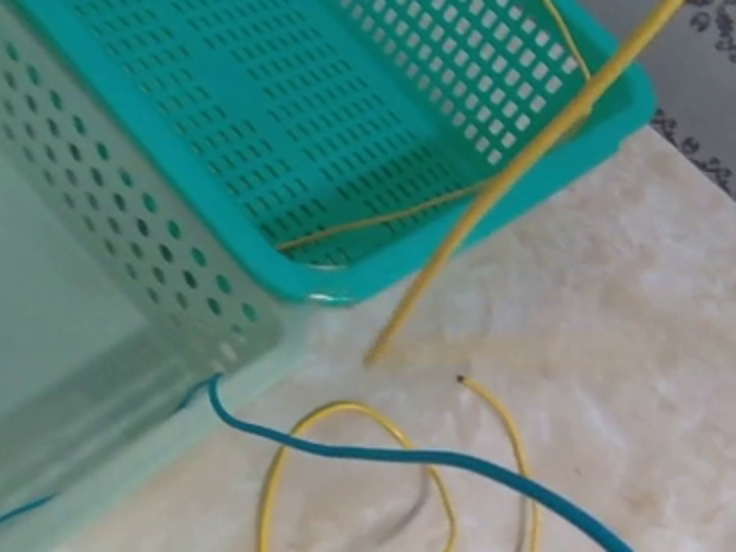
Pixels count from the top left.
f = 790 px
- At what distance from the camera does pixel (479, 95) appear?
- Around 46.5cm.
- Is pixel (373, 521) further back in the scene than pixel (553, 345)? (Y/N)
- N.
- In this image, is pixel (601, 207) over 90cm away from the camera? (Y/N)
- N.
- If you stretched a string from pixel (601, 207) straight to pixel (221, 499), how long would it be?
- Around 31.8cm.
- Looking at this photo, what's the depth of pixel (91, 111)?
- Around 30.5cm.
